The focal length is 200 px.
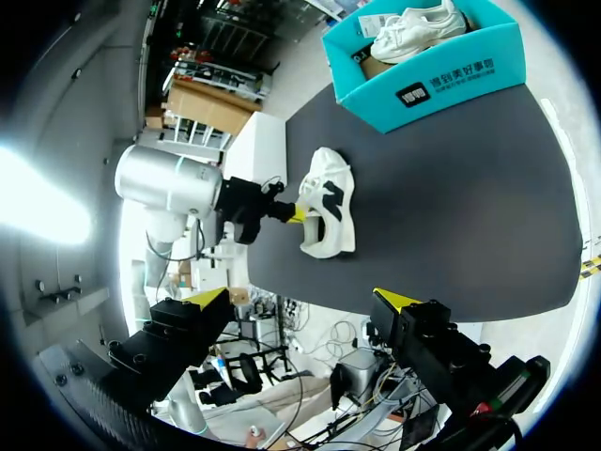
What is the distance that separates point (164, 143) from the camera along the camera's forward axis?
395.9cm

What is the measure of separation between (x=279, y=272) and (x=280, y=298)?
1489 mm

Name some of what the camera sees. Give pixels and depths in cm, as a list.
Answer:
- shoe (329, 201): 44.5 cm

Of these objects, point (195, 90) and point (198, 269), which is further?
point (198, 269)

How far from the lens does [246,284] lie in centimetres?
297.7

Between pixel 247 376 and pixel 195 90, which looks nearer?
pixel 247 376

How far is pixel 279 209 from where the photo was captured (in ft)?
1.30

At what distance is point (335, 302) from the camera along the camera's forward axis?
19.39 inches

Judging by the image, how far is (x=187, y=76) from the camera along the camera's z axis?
2.20 meters

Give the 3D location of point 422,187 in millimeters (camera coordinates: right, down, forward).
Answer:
(233, -67, 333)

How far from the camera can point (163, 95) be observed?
321.6 cm

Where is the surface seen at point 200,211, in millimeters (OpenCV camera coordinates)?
(-172, -17, 306)

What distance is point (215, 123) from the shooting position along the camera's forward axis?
3253 mm

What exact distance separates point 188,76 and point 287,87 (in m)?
1.74

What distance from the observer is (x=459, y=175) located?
0.27 metres

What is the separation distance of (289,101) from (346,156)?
2352 mm

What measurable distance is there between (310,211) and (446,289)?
331 millimetres

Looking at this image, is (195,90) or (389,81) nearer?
(389,81)
